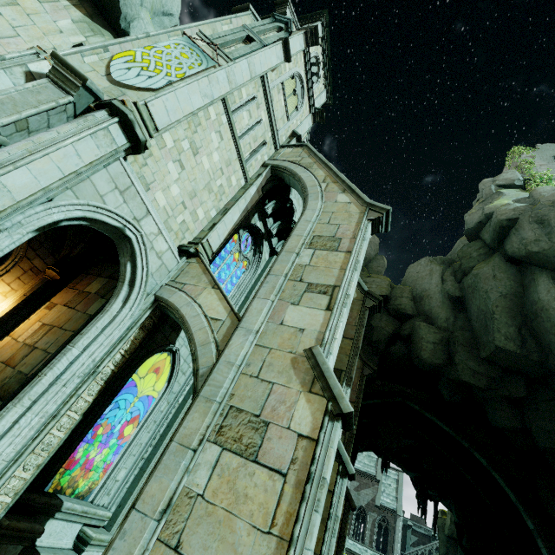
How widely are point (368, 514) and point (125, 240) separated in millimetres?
53553

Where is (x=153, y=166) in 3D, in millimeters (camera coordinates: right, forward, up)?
(-3522, 7910, 3176)

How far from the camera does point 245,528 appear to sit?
387 cm

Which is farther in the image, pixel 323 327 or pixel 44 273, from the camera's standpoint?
pixel 44 273

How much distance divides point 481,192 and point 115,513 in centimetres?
2591

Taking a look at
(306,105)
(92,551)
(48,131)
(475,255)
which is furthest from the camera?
(306,105)

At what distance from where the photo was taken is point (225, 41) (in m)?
10.8

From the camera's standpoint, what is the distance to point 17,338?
8.86m

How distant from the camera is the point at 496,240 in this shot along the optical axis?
1467 cm

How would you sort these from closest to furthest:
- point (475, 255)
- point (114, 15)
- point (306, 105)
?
point (114, 15) < point (475, 255) < point (306, 105)

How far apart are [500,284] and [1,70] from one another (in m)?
18.5

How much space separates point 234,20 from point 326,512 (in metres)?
17.5

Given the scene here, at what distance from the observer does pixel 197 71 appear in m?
8.71

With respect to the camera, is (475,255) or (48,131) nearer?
(48,131)

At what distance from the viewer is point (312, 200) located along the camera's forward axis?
9867mm

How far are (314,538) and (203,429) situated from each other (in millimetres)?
2299

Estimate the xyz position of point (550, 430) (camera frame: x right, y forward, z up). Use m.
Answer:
(11.17, 11.37, -6.27)

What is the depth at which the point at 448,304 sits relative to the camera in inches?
653

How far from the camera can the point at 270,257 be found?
1510 centimetres

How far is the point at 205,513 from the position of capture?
13.4 feet

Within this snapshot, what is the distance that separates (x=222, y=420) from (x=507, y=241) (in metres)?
15.9

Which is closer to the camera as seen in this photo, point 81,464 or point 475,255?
point 81,464

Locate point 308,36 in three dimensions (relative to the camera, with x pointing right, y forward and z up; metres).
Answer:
(1.76, 15.84, 13.73)
